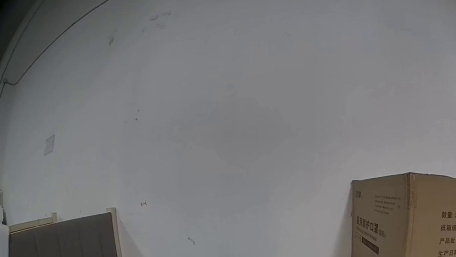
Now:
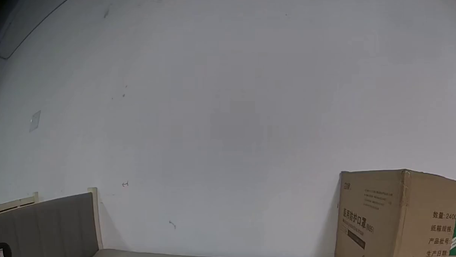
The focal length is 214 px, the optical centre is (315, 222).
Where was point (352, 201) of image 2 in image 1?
[363, 209]
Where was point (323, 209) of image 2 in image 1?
[336, 219]
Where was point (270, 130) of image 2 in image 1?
[280, 145]
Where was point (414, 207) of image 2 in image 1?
[422, 209]
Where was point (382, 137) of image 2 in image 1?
[389, 144]
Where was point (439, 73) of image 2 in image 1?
[439, 74]
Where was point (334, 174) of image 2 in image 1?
[345, 183]
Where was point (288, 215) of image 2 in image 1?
[303, 226]
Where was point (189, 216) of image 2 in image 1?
[207, 232]
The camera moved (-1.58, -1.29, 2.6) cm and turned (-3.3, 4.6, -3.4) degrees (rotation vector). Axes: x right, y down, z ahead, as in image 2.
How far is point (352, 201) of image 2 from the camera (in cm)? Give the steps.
In image 1: (363, 209)
Lens distortion: small
Corrected for the turn = (363, 209) rotated by (3.3, -4.6, 3.4) degrees = (346, 199)
Disparity in x = 346 - 352 = -6 px, too small to triangulate
Depth ~ 96.7 cm
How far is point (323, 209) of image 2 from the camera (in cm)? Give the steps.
In image 1: (336, 219)
Lens distortion: small
Corrected for the turn = (336, 219) rotated by (3.3, -4.6, 3.4) degrees = (319, 207)
Disparity in x = 319 - 323 = -4 px, too small to triangulate
Depth ~ 116.4 cm
